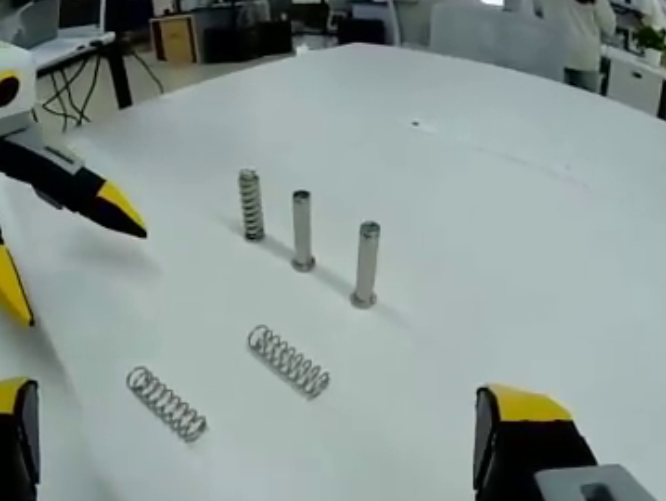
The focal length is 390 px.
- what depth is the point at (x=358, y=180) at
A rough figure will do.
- approximately 39 centimeters
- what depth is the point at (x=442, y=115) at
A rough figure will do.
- approximately 56 centimeters
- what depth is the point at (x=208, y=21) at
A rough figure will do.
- approximately 404 centimeters
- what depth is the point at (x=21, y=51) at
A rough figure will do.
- approximately 16 centimeters
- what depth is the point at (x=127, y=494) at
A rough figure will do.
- approximately 14 centimeters
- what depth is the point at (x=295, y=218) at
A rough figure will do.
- approximately 26 centimeters
